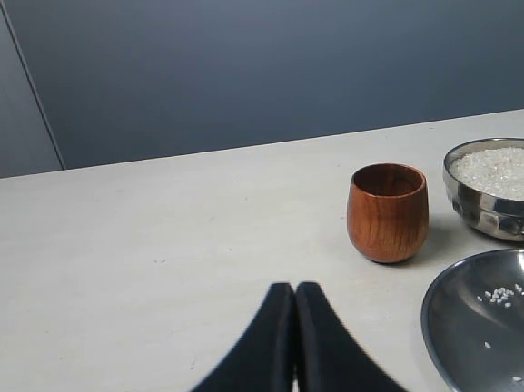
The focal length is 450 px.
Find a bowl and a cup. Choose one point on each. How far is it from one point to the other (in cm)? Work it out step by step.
Bowl: at (514, 188), depth ≈ 40.7 cm
Cup: at (387, 211), depth ≈ 37.8 cm
Difference across the image ≈ 12.2 cm
Depth difference = 40.7 - 37.8 = 2.9 cm
Distance = √(difference across the image² + depth difference²) = √(12.2² + 2.9²) = 12.5 cm
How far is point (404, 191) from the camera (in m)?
0.431
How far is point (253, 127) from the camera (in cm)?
101.2
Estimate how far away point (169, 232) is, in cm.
49.7
